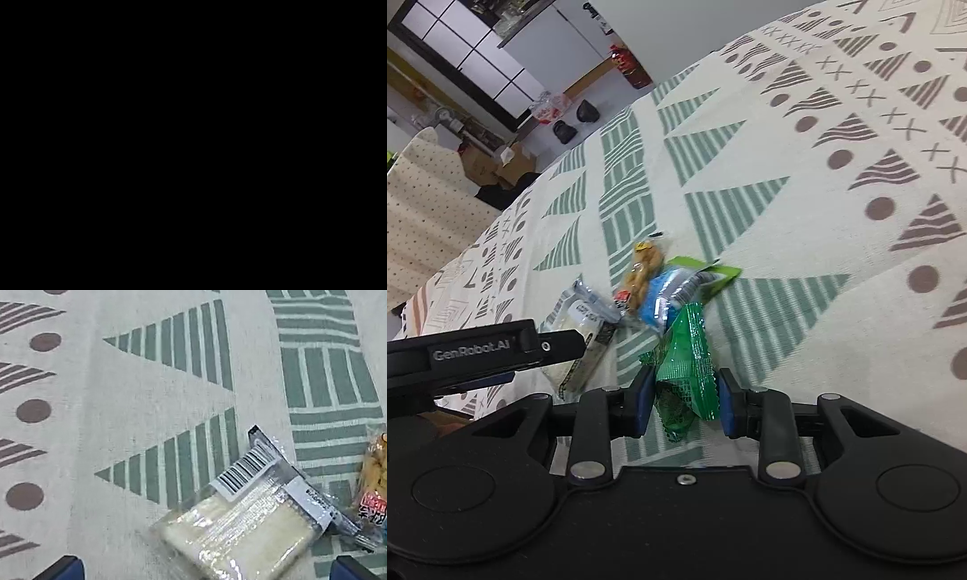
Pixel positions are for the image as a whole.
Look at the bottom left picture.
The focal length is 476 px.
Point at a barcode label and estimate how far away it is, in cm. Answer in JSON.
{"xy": [245, 470], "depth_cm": 21.1}
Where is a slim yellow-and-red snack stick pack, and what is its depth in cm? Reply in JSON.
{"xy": [383, 479], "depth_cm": 22.3}
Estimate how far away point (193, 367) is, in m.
0.262
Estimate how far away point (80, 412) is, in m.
0.240
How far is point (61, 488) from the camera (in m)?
0.219
